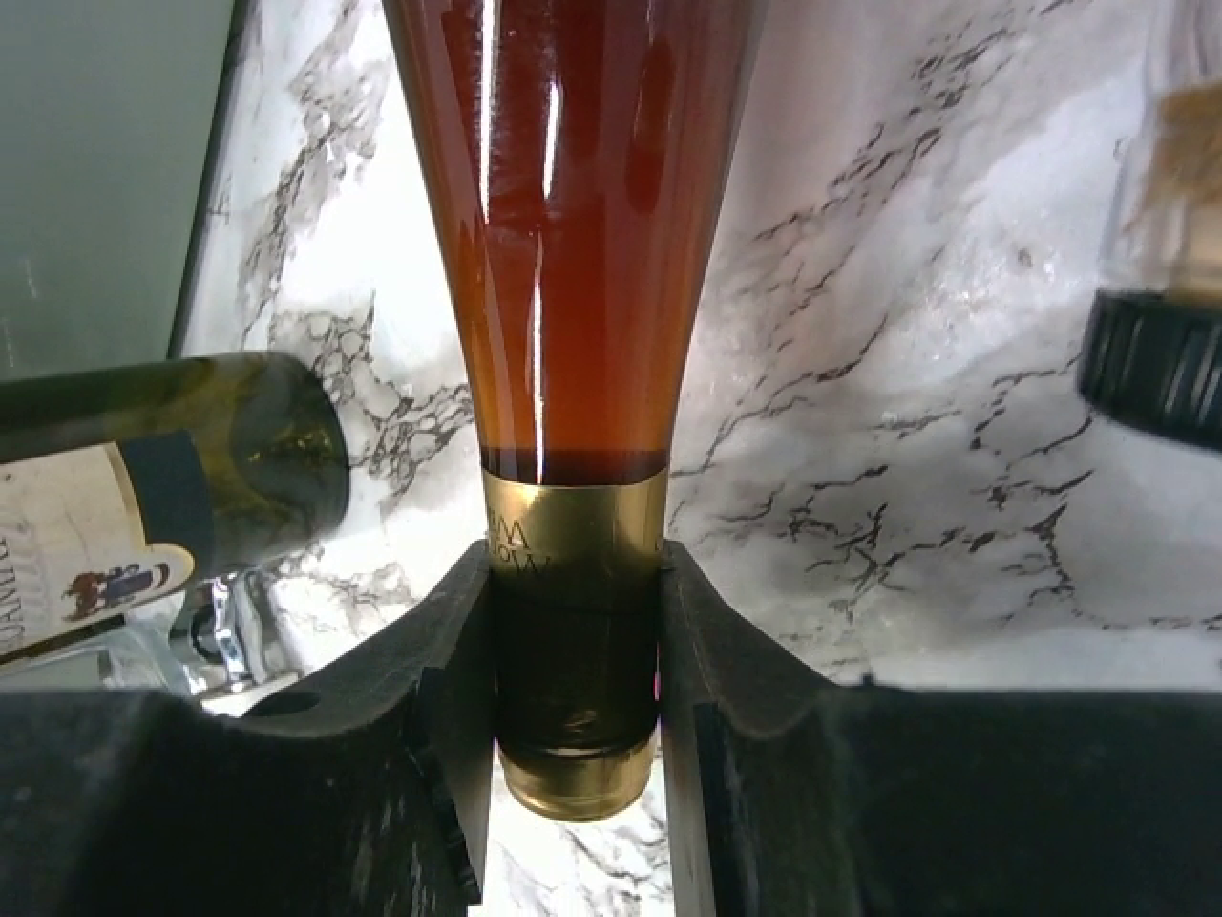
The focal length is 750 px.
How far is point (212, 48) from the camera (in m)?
0.233
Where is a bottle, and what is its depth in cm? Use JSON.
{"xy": [155, 478], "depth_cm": 21.0}
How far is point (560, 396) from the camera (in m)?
0.101
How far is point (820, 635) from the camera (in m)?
0.158
